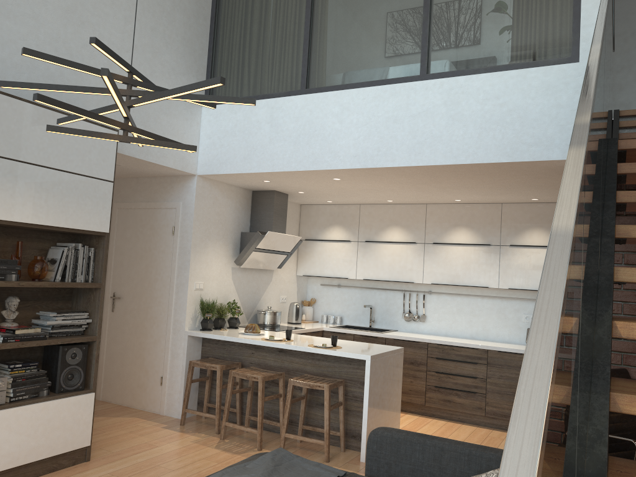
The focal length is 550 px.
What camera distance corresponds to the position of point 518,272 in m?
5.97

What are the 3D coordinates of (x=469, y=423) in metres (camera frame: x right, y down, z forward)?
(1.61, 1.97, 5.85)

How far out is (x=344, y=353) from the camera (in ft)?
15.0

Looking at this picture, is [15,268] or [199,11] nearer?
[15,268]

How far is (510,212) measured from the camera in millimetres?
6061

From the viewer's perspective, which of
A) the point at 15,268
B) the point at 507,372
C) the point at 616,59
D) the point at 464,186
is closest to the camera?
the point at 15,268

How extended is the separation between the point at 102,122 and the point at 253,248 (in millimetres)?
3789

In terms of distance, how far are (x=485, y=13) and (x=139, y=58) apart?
293 cm

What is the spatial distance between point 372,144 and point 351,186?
41.4 inches

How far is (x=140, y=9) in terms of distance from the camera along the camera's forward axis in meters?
4.83

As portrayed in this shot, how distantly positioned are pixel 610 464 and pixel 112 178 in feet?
12.3

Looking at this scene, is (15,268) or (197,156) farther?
(197,156)

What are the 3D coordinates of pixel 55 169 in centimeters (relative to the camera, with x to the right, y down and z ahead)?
(-180, -47, 377)

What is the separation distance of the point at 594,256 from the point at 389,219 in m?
5.29

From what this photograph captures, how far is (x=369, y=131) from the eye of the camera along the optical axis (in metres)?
4.66

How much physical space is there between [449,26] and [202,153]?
8.56ft

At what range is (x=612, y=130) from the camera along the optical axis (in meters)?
4.67

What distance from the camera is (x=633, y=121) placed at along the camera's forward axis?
4.59 m

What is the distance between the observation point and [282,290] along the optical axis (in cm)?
700

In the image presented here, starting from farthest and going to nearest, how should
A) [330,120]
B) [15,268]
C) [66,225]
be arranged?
[330,120], [66,225], [15,268]

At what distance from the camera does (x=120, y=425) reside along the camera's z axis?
503 cm

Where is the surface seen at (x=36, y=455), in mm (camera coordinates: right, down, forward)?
(-1876, 1449, 3677)

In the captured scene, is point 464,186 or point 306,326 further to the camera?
point 306,326
